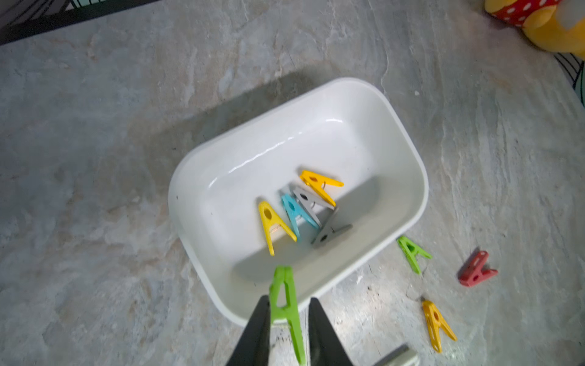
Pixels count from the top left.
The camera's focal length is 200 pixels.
In terms of distance to the camera, which is greater: pixel (224, 145) or pixel (455, 219)? Tell me briefly.
Answer:
Pixel (455, 219) sits farther back.
Depth to pixel (167, 171), please. (Unit: cm) Tell me briefly.
Answer:
Its depth is about 24.0 cm.
So which is further, pixel (132, 331) or pixel (136, 102)? Tell me briefly.
Answer:
Pixel (136, 102) is the farther one.
Camera distance of pixel (417, 198) in cm? Tell me briefly.
Answer:
I'd estimate 22.5 cm.
Does pixel (318, 208) fall at a range of less than 60 cm from the camera? (Y/N)
Answer:
Y
